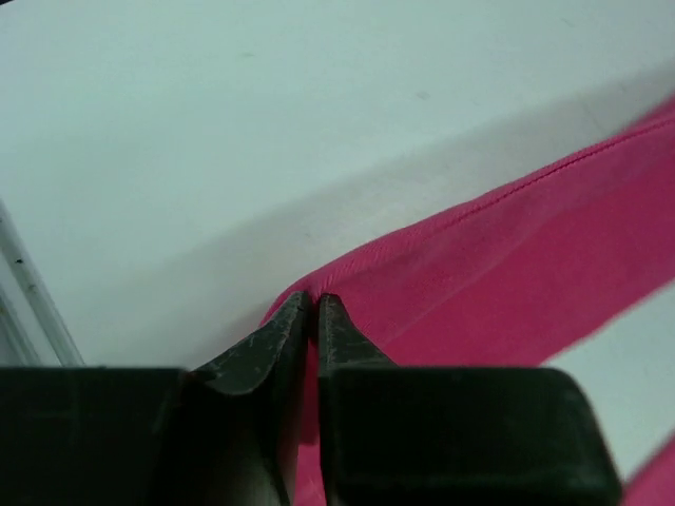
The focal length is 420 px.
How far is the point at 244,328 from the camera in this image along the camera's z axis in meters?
0.251

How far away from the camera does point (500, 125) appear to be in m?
0.277

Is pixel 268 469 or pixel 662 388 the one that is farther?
pixel 662 388

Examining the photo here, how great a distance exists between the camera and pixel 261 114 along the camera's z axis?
0.262m

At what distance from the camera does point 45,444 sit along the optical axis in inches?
1.23

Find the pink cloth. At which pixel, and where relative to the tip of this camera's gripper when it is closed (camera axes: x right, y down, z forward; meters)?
[506, 264], offset (0.115, -0.012, 0.106)

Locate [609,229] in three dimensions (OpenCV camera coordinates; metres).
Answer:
(0.182, -0.018, 0.267)

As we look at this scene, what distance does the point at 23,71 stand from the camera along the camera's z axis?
0.251 metres

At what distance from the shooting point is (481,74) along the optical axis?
278mm

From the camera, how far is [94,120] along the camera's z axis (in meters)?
0.253

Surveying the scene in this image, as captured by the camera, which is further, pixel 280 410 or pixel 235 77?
pixel 235 77

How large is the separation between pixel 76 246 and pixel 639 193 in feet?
1.183

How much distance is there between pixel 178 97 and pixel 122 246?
99mm

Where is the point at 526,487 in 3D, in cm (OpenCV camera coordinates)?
(1.4, 1.6, 2.9)

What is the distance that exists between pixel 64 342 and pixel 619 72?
1.344 ft

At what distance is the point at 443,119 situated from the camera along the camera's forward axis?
0.897 feet

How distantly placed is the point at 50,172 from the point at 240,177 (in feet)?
0.376

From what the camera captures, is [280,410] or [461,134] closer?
[280,410]
